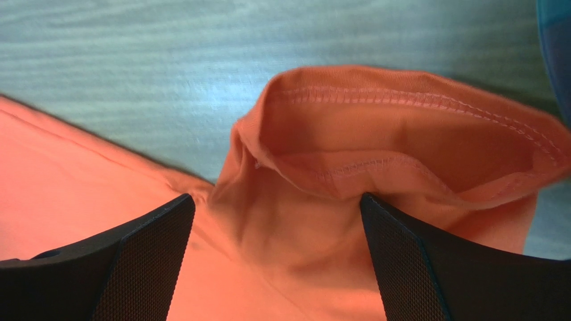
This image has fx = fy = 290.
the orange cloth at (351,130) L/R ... right
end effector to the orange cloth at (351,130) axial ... 22 mm
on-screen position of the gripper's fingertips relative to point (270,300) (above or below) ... above
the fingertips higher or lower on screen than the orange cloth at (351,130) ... lower
